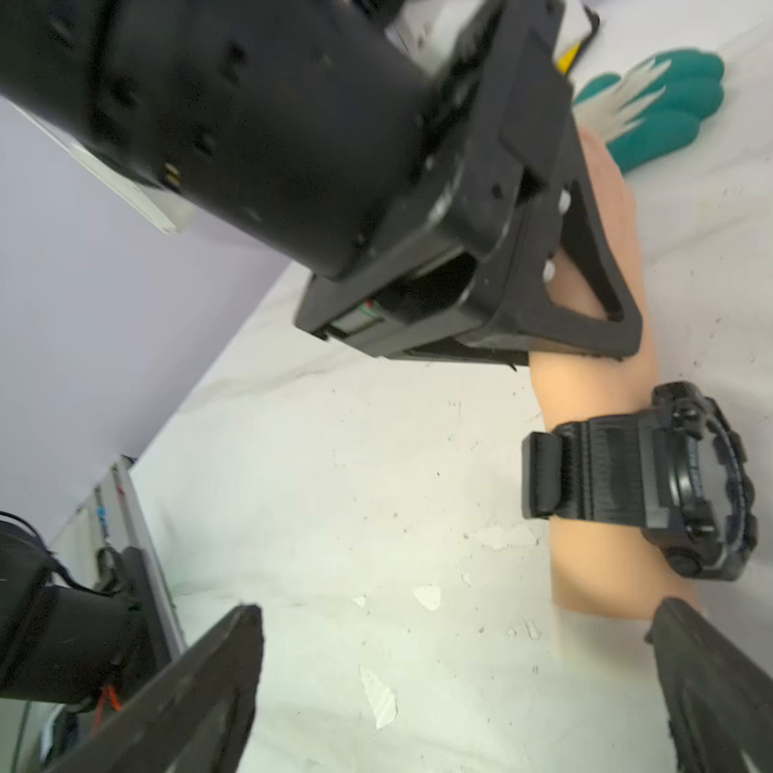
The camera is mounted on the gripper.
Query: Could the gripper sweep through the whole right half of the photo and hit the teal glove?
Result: yes
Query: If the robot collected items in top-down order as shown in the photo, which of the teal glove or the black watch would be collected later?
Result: the black watch
